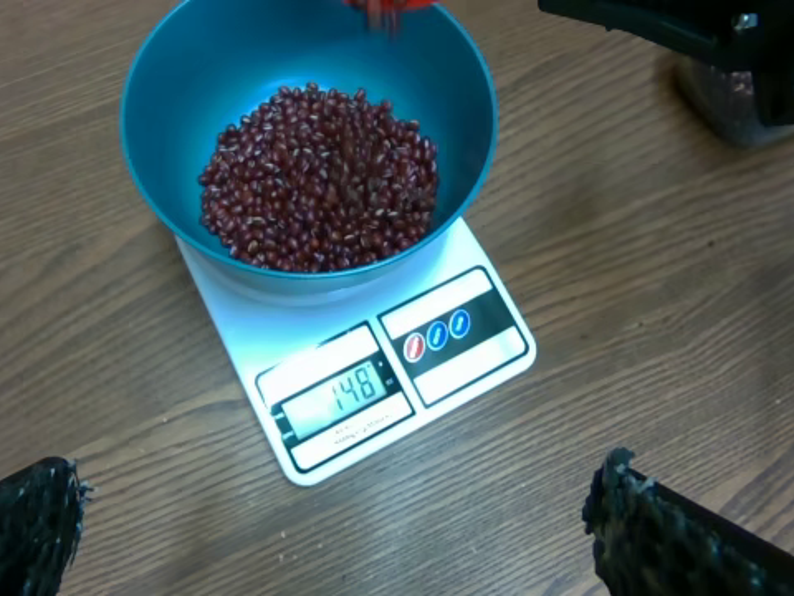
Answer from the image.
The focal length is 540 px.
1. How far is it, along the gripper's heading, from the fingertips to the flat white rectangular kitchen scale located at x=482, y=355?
181 mm
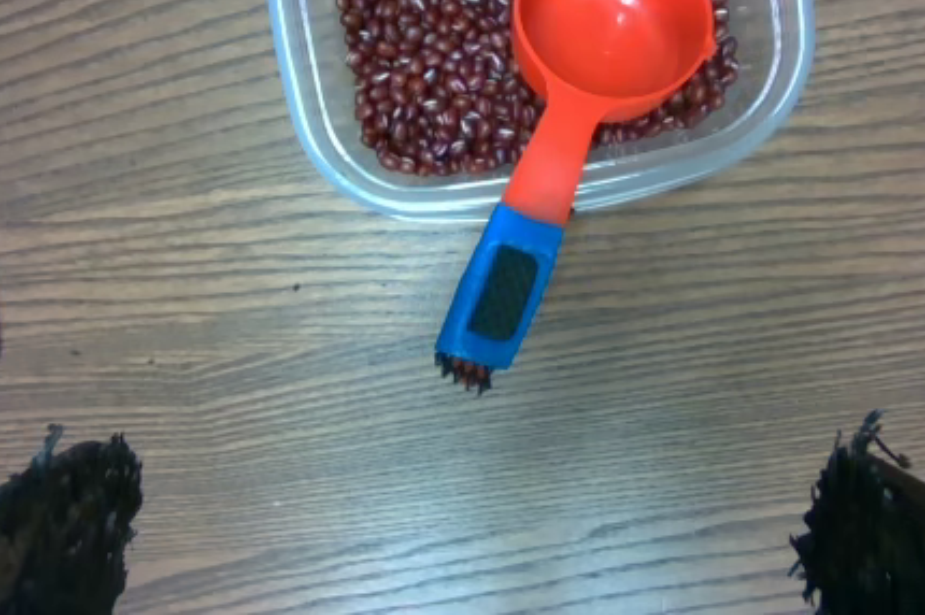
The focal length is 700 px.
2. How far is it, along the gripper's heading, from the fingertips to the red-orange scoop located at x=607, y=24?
176 mm
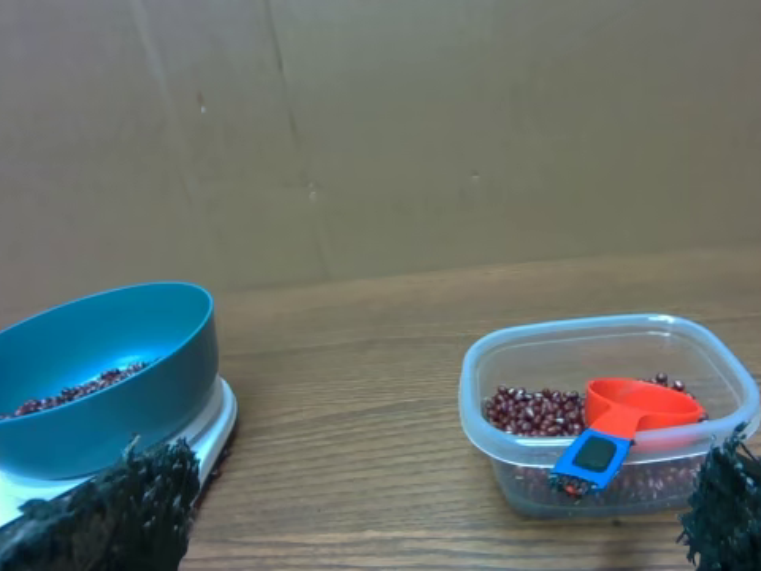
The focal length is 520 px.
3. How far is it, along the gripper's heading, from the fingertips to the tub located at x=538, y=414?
200 mm
